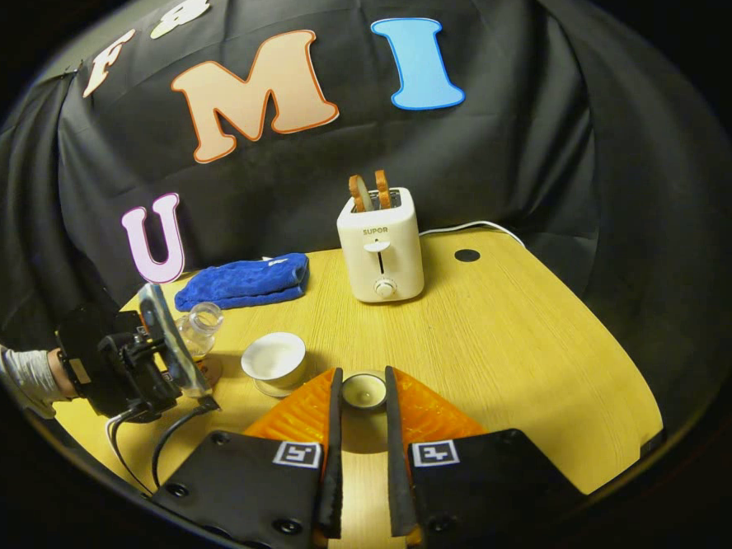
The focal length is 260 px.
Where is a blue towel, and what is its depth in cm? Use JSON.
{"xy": [241, 283], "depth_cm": 57.3}
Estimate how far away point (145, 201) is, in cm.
62.5
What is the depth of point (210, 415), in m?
0.263
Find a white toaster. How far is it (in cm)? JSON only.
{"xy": [380, 230], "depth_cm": 38.7}
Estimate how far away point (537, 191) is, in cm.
54.9
